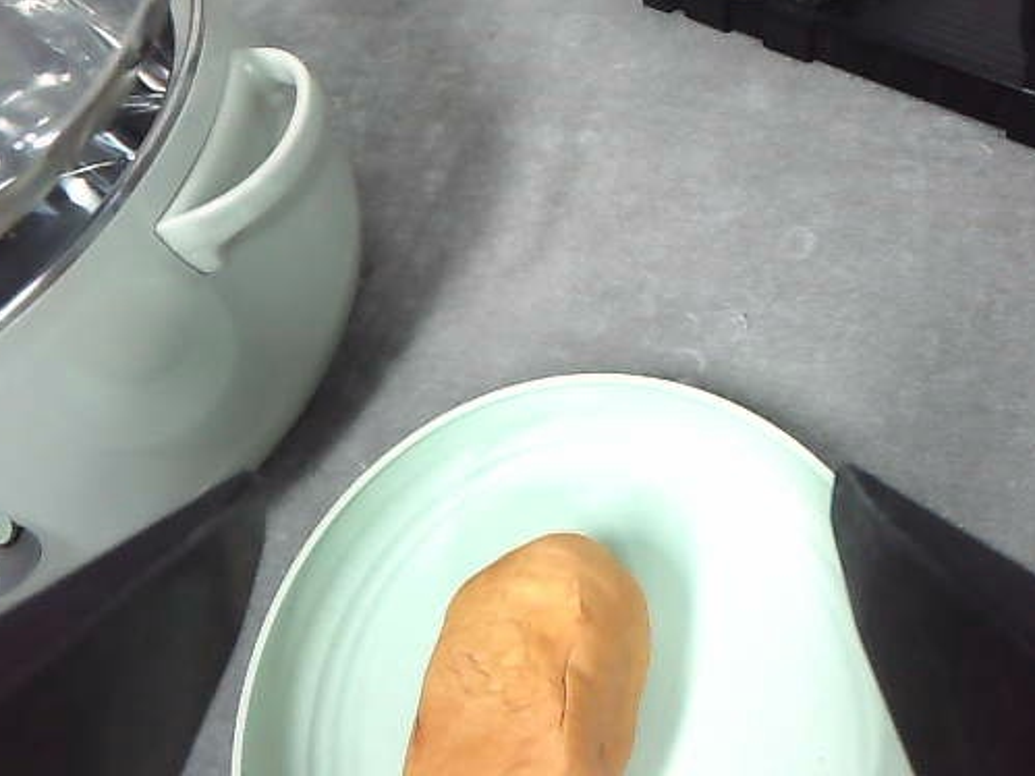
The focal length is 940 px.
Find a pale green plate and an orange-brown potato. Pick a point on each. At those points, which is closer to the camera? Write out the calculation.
Pale green plate: at (737, 484), depth ≈ 29.7 cm
Orange-brown potato: at (534, 662), depth ≈ 23.8 cm
Compare the depths: 23.8 < 29.7
Answer: orange-brown potato
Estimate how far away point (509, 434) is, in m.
0.323
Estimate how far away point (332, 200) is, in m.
0.341
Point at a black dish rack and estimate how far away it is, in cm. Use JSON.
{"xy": [948, 9], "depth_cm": 38.4}
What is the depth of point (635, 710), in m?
0.261
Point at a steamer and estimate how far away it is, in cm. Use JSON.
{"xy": [117, 359], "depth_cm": 27.4}
